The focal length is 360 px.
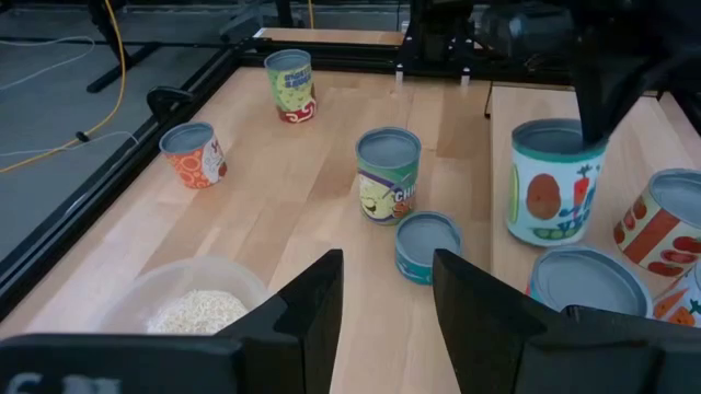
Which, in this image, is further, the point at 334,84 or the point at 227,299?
the point at 334,84

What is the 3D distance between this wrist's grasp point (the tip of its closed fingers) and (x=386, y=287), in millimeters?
239

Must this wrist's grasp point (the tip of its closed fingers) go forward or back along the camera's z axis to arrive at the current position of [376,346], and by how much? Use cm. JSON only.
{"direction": "forward", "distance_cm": 19.2}

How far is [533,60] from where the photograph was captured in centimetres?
21.3

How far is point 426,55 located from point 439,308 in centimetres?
55.2

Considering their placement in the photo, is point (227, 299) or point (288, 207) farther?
point (288, 207)

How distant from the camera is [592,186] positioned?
0.264 metres

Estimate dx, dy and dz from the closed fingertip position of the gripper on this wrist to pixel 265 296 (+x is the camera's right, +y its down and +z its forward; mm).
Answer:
(-83, 61, 184)

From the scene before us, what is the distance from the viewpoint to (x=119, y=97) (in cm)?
228.3

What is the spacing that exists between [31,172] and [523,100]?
233.7 cm

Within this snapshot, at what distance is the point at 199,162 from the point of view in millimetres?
423

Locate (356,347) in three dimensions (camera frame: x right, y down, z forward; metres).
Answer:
(0.002, 0.126, 0.302)

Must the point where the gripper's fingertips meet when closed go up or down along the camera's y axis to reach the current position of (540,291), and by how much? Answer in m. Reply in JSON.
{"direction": "down", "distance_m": 0.037}

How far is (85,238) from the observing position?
400 mm

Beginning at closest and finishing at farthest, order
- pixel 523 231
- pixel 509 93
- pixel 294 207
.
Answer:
pixel 523 231
pixel 294 207
pixel 509 93

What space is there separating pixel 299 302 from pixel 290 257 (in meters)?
0.306

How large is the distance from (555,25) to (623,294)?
0.552 ft

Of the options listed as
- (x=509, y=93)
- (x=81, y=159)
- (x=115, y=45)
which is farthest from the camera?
(x=115, y=45)

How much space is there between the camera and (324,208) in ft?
1.355

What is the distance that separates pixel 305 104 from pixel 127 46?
3.051 metres

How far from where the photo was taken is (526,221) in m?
0.289

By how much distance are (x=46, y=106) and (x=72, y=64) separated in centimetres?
63.0

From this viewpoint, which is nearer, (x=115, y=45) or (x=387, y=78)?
(x=387, y=78)

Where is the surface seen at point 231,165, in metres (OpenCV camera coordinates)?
(-0.164, -0.046, 0.476)

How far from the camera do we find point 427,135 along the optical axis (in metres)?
0.493

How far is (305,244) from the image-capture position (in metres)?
0.380

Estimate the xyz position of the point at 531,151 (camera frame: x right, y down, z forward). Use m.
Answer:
(0.130, -0.036, 0.257)
